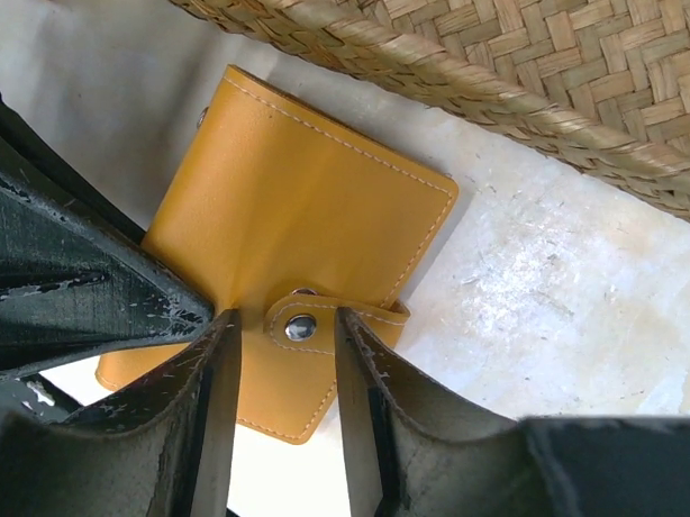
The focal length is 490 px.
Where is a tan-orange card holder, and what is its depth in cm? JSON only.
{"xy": [302, 214], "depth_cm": 13.5}
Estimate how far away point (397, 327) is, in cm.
15.0
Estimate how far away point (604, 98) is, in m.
0.13
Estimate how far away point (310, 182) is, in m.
0.13
